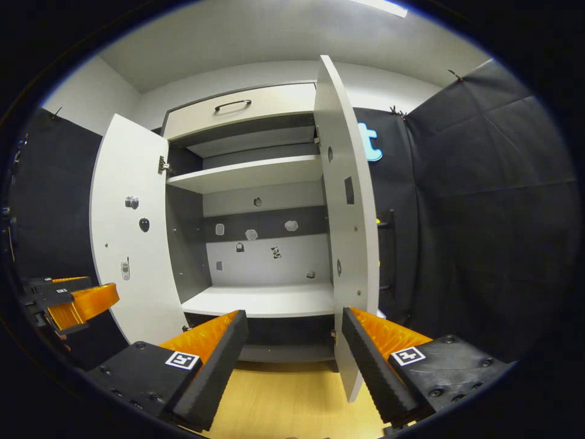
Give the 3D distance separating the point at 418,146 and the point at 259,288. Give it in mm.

around 1134 mm

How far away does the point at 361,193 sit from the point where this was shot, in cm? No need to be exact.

around 20 cm

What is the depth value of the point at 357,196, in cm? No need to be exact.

around 21 cm

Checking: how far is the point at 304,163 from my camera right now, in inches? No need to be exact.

around 20 in

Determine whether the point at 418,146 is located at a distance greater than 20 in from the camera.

yes

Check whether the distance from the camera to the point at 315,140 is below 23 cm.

no

